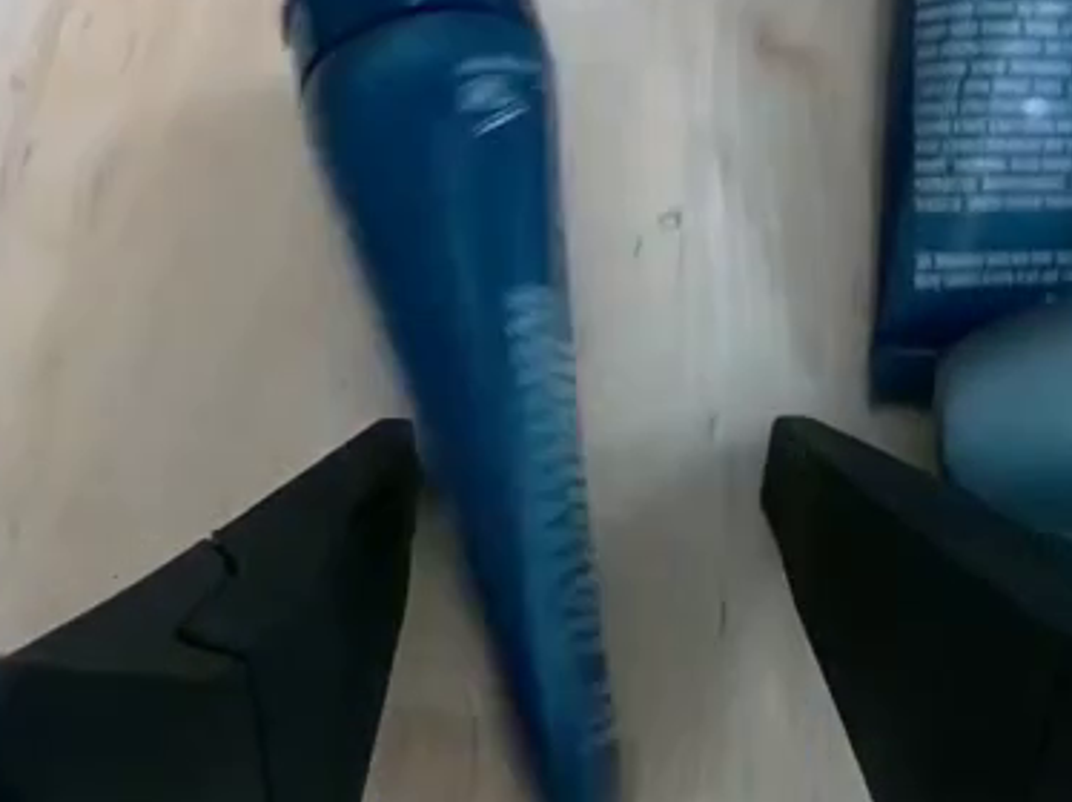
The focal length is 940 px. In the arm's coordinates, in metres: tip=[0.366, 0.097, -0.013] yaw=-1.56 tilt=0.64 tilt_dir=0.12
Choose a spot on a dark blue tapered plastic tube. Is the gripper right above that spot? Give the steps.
Dark blue tapered plastic tube: at (474, 345)
Spot straight below the gripper: (612, 467)
Offset right in the picture ~ -0.013 m
Offset up in the picture ~ 0.008 m
Picture right, in the arm's axes = (cos(yaw), sin(yaw)) = (cos(-1.56), sin(-1.56)) = (0.011, -1.000)
Picture up, in the arm's axes = (-sin(yaw), cos(yaw)) = (1.000, 0.011)
Move = offset right * picture right + offset up * picture up = -0.013 * (0.011, -1.000) + 0.008 * (1.000, 0.011) = (0.008, 0.013) m
New position = tip + move = (0.366, 0.097) + (0.008, 0.013) = (0.374, 0.110) m
Length of the move = sqrt(0.008**2 + 0.013**2) = 0.015 m
Lined up (within 0.02 m)? 0.015 < 0.02, so yes
